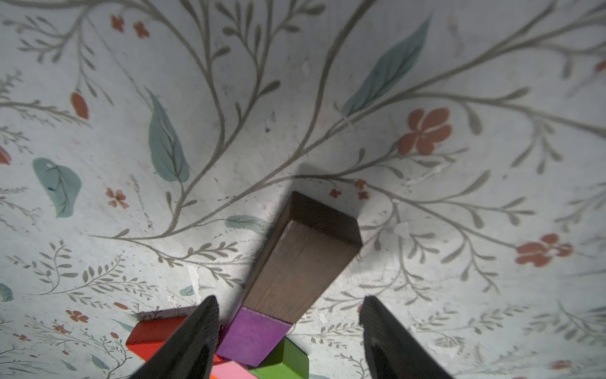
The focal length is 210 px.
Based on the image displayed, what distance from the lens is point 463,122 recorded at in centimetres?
6.6

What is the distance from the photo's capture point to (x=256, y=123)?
0.072 m

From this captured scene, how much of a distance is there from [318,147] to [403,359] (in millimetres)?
65

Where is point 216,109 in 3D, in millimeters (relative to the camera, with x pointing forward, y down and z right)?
(71, -24, -26)

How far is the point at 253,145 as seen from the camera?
76mm

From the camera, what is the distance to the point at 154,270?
119mm

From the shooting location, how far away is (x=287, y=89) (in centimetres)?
6.6

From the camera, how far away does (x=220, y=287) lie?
12.1 centimetres

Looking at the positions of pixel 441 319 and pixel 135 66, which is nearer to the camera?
pixel 135 66

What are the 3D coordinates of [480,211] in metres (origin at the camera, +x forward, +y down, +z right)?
(0.081, 0.009, 0.071)

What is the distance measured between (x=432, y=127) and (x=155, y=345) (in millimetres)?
184

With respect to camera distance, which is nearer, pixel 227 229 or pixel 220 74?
pixel 220 74

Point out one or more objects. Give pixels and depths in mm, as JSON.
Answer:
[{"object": "purple block", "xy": [254, 338], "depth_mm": 119}]

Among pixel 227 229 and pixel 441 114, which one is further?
pixel 227 229

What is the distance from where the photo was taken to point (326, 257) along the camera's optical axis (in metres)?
0.081

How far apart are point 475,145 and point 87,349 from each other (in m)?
0.306

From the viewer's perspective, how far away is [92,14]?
6.0 cm

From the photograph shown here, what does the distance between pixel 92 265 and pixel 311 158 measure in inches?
5.52
